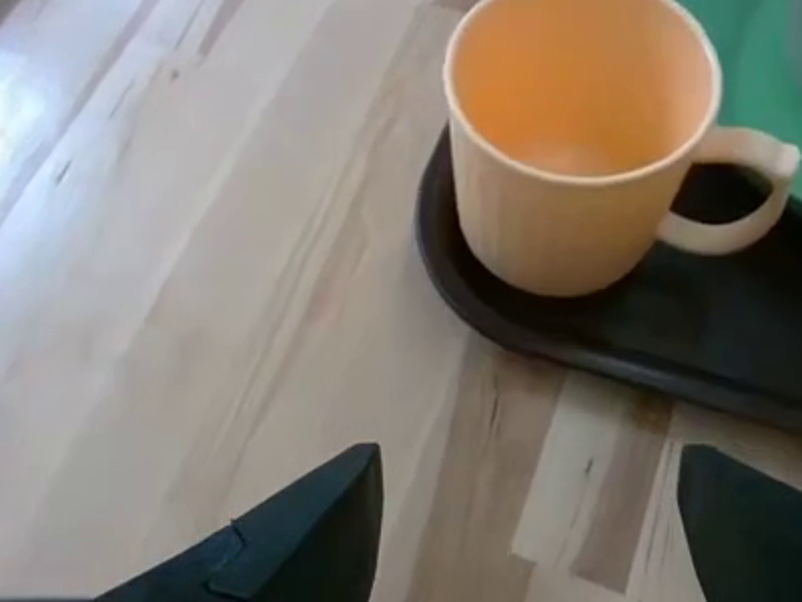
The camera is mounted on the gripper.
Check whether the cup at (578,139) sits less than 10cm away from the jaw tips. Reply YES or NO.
NO
